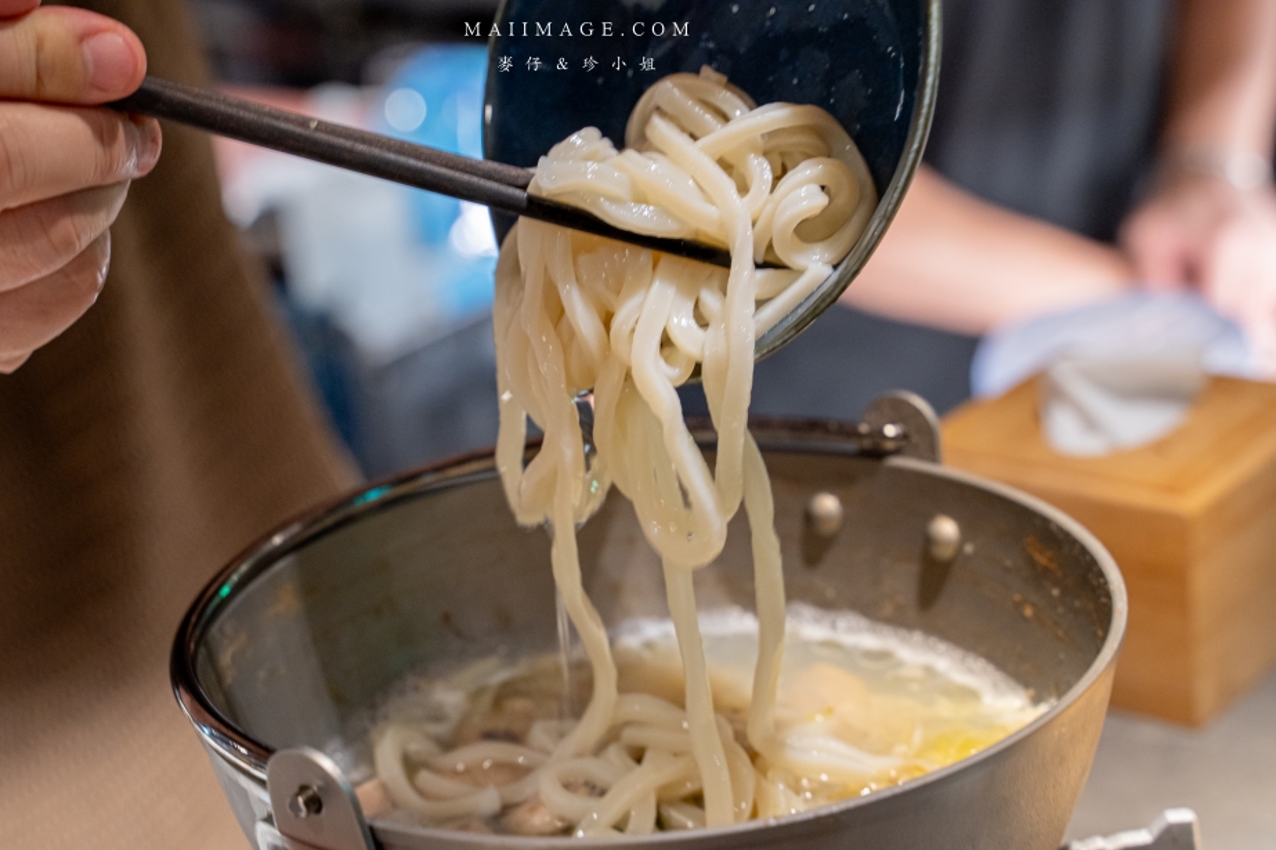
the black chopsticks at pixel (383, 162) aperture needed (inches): 0.3
